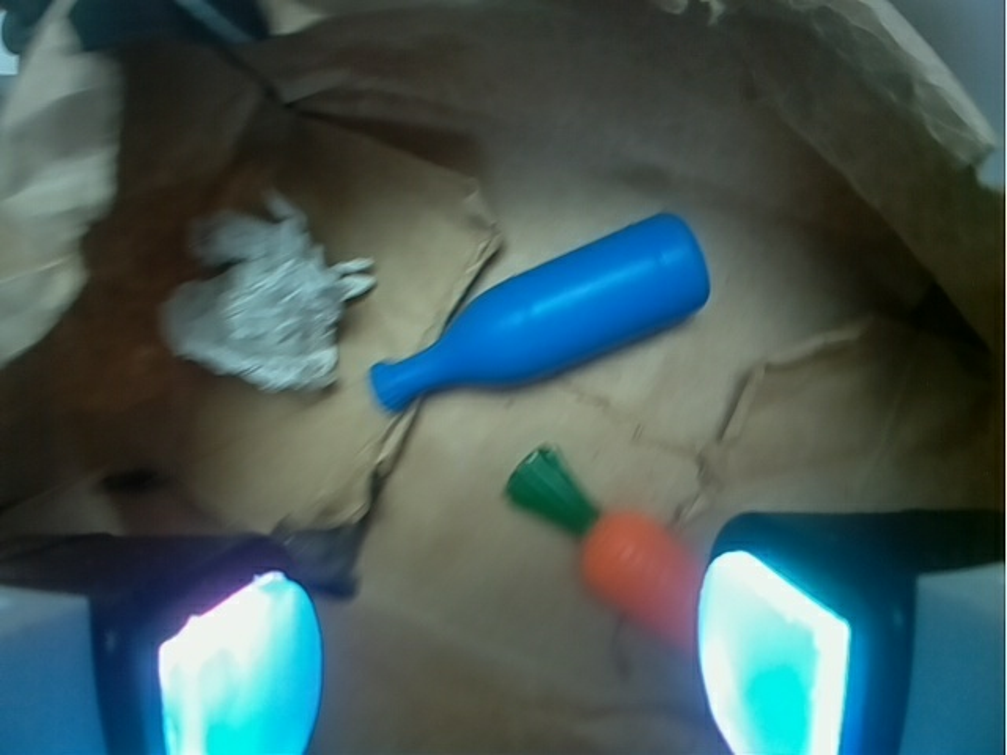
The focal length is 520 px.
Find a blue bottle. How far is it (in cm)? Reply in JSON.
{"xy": [551, 315], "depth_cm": 15.7}
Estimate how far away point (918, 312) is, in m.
0.157
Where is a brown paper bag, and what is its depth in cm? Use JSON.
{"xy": [472, 142], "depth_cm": 18.3}
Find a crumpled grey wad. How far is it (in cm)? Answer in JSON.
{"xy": [260, 307], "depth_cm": 16.1}
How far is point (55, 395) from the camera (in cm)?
15.9
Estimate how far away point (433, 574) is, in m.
0.189
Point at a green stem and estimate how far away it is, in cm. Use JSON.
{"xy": [549, 489], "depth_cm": 17.3}
